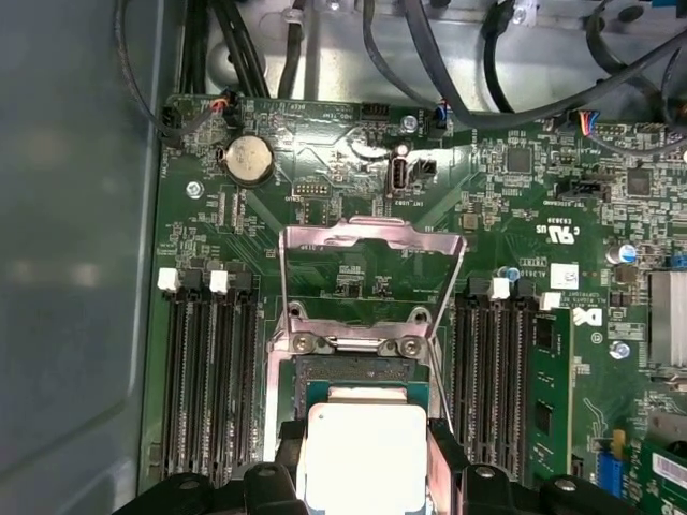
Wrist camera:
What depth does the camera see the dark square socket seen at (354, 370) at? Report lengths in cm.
Around 15.9 cm.
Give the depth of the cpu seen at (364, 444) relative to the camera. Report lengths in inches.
Around 5.8 in.
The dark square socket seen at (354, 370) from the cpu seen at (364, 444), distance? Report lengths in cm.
Around 2.6 cm.
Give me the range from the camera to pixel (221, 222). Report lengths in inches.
Around 7.4 in.
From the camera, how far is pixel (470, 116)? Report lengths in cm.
Around 17.7 cm.
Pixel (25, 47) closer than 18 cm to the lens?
Yep.
